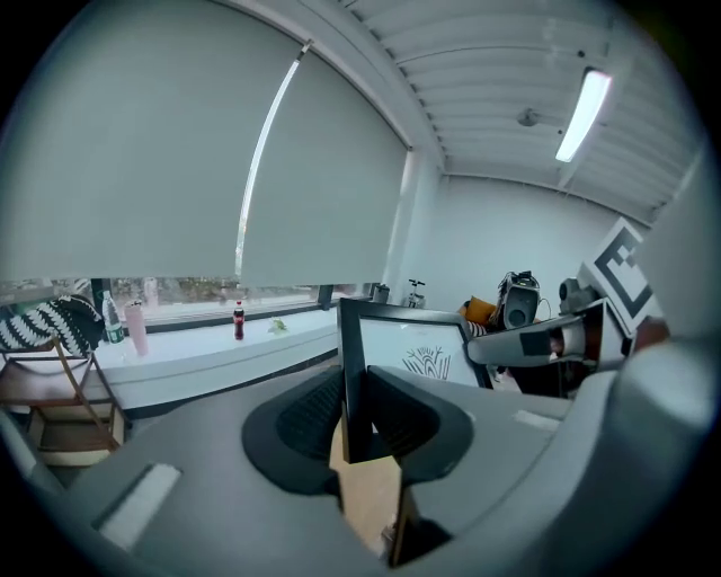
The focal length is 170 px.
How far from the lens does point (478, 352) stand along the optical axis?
132 mm

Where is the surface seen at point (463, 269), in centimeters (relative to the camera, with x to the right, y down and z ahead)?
(178.9, -27.7, 259.5)

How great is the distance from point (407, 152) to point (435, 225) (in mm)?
1363

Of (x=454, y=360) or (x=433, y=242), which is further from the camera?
(x=433, y=242)

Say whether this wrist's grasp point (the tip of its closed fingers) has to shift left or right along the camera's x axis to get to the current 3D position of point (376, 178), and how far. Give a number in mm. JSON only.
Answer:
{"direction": "right", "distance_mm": 199}

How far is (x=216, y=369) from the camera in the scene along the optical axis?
0.76 m

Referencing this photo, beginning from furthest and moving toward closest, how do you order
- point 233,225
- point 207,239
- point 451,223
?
point 451,223, point 233,225, point 207,239

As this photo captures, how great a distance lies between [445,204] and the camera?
8.782ft

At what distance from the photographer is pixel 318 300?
67.14 inches

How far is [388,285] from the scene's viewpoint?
90.69 inches

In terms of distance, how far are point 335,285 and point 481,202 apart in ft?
9.04

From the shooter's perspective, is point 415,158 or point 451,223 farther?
point 451,223

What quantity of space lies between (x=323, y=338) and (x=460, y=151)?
3271mm

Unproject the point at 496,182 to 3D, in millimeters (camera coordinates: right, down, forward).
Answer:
(2327, -1754, 2115)

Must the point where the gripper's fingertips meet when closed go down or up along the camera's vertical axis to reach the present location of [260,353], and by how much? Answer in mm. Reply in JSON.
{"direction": "down", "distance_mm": 376}

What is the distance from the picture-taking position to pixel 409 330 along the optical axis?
148 mm

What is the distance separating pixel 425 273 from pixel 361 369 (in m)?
3.14

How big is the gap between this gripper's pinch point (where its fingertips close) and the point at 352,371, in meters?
0.01

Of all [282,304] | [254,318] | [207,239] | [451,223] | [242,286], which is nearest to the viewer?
[207,239]

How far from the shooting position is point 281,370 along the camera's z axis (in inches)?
44.58

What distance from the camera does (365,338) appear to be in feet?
0.43

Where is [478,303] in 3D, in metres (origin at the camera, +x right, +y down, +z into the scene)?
(1.893, 0.274, 2.338)

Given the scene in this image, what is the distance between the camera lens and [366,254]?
1.87 metres

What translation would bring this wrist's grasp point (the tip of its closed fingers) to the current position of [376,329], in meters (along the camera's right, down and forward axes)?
(0.008, -0.017, 0.028)

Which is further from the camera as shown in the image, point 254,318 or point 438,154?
point 438,154

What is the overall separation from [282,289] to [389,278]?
1.41m

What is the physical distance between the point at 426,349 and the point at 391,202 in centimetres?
216.7
